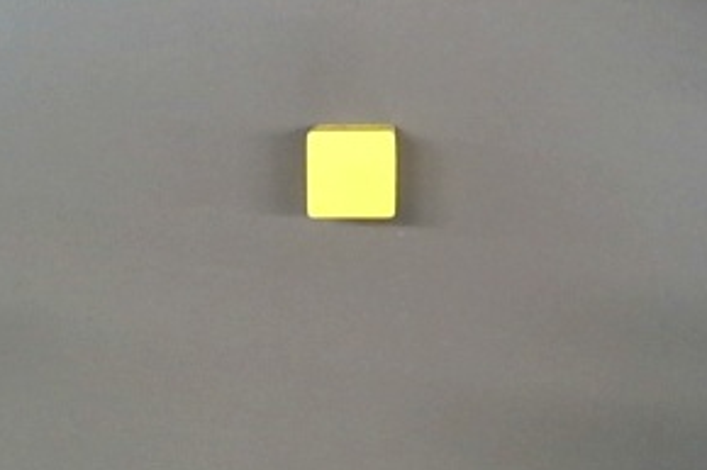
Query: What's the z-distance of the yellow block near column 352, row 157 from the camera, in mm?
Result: 532
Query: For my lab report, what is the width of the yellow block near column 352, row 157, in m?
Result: 0.049
